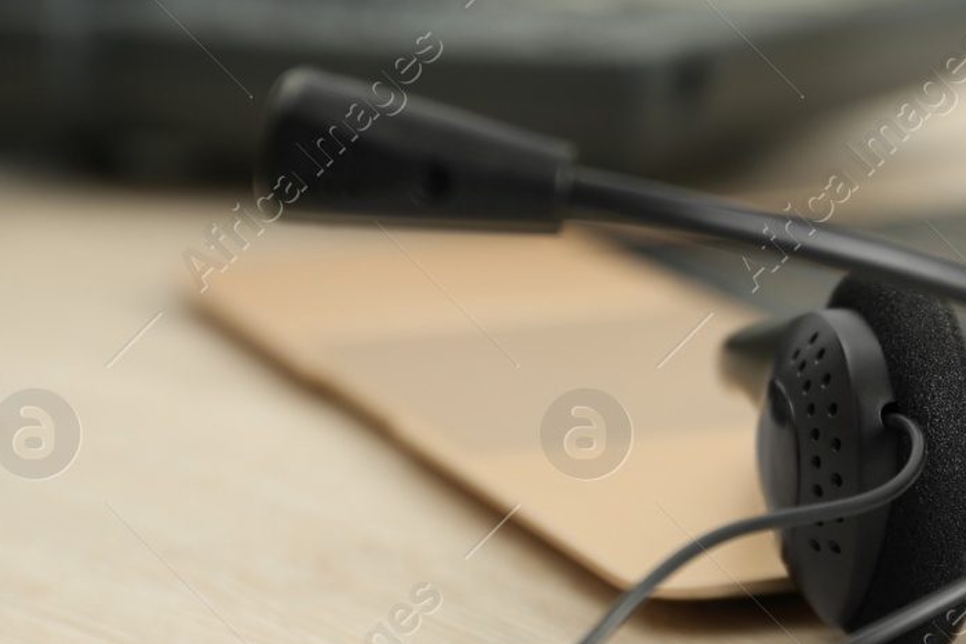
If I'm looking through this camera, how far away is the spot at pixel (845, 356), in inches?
16.4 in
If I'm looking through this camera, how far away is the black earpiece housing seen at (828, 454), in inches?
16.4 in
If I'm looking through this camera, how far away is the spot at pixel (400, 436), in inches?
20.0 in
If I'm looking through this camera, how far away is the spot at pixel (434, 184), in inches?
16.2 in
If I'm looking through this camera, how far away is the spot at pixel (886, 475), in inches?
16.1 in
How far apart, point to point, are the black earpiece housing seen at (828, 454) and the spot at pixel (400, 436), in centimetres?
12.0 cm
